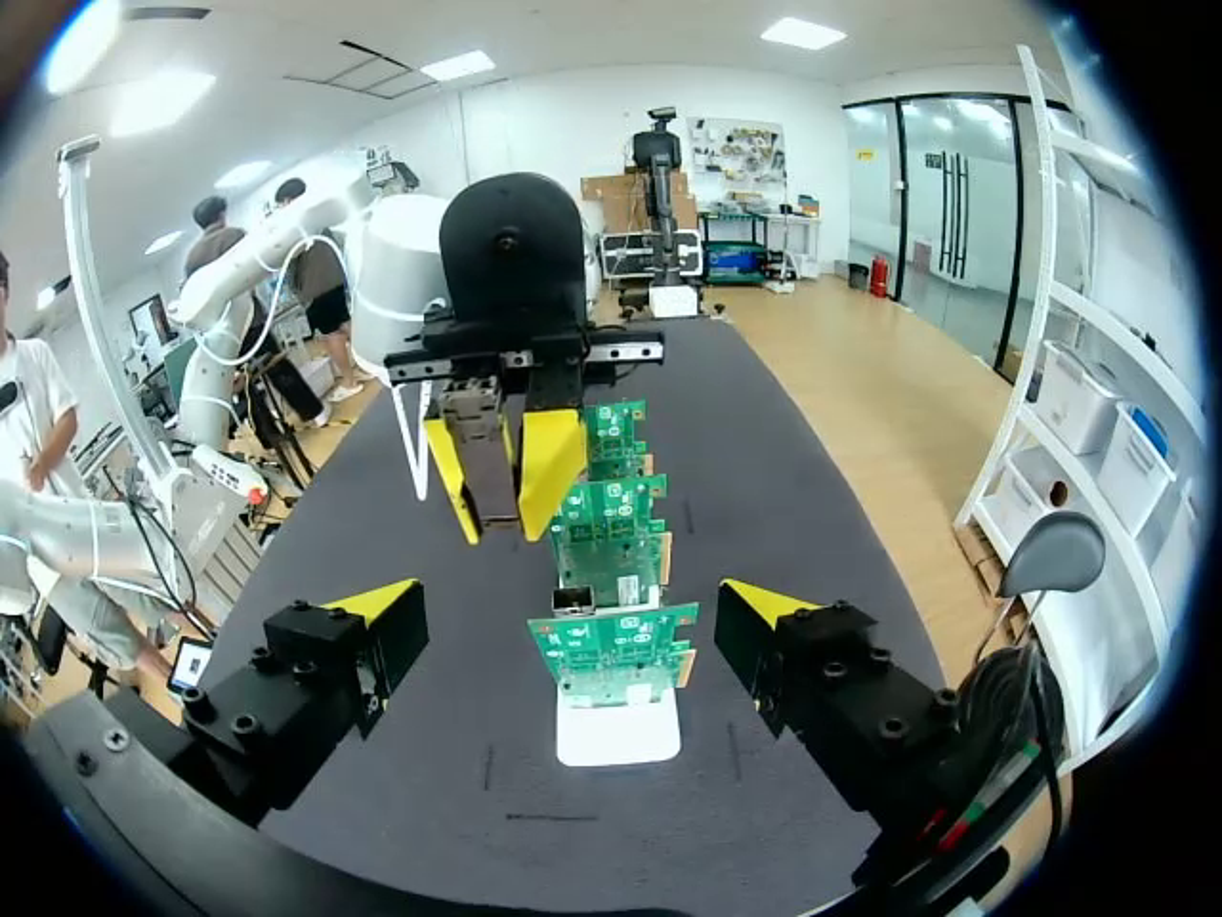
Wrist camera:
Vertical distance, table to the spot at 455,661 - 0.000 m
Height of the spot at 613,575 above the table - 0.068 m
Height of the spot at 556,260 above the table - 0.250 m
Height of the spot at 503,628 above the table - 0.000 m
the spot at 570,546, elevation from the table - 0.100 m
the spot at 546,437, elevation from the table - 0.200 m
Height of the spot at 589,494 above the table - 0.139 m
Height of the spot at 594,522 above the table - 0.118 m
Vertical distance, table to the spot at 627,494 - 0.136 m
